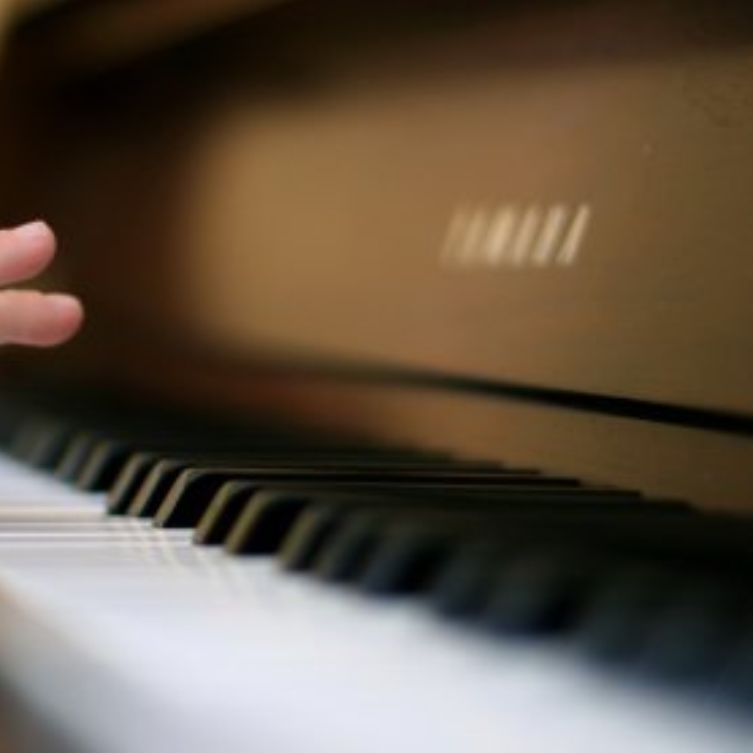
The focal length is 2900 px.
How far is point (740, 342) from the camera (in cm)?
58.8
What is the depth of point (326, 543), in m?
0.52
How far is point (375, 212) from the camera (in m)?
0.78
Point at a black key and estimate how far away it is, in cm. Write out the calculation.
Pixel: (288, 502)
Edge pixels: (196, 529), (629, 491)
Apparent span = sqrt((629 - 196)^2 + (529 - 491)^2) = 435 px
Actual span ≈ 8.2 cm
Depth = focal length * actual span / apparent span = 2900 * 8.2 / 435 = 54.7 cm
